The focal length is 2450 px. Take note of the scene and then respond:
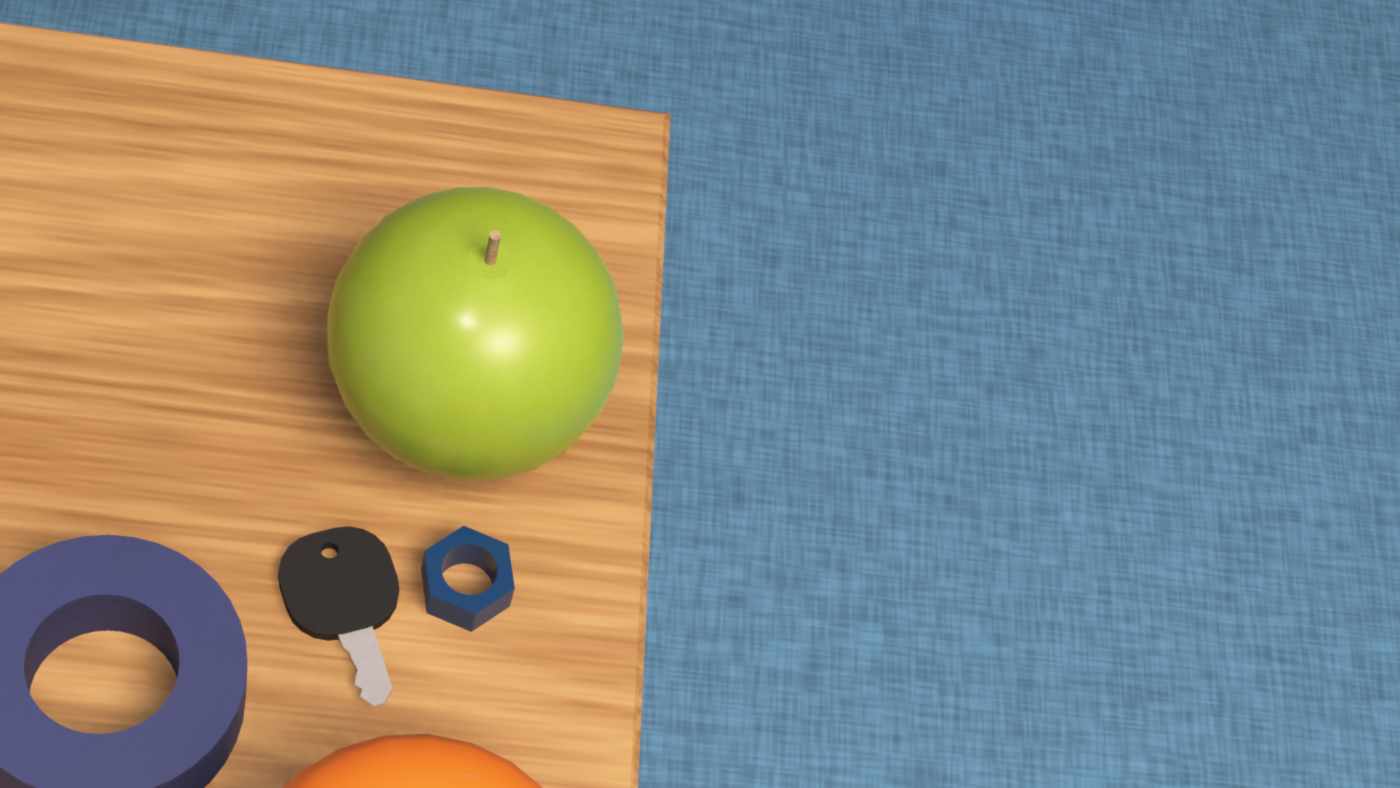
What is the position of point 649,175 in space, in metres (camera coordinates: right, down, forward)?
(-0.013, -0.056, 0.630)

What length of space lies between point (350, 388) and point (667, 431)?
3.536ft

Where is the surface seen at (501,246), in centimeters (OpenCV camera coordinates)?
(-4.3, -3.2, 53.6)

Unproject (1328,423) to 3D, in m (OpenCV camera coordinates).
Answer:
(0.441, 0.021, 1.719)

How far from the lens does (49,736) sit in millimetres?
508

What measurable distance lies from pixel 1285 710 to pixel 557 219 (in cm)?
115.3

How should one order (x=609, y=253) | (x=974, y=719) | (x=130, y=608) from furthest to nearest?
(x=974, y=719)
(x=609, y=253)
(x=130, y=608)

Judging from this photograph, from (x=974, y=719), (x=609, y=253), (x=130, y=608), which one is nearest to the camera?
(x=130, y=608)

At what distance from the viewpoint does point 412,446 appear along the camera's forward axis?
0.542 m

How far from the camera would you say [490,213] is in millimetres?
542

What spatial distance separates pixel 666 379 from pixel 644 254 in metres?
1.022

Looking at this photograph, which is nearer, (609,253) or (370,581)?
(370,581)

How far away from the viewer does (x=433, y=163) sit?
24.38 inches

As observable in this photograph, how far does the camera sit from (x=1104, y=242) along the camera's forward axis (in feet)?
5.783

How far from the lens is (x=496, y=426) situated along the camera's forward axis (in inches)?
21.05

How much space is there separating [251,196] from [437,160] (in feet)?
0.157

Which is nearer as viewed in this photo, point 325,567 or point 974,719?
point 325,567

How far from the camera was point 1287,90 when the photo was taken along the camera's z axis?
186.7 cm

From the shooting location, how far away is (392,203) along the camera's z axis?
2.005 feet

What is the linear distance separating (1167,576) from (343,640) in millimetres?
1156

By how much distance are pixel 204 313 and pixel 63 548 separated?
80mm

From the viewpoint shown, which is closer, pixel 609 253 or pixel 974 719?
pixel 609 253

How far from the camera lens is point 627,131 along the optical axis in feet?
2.084
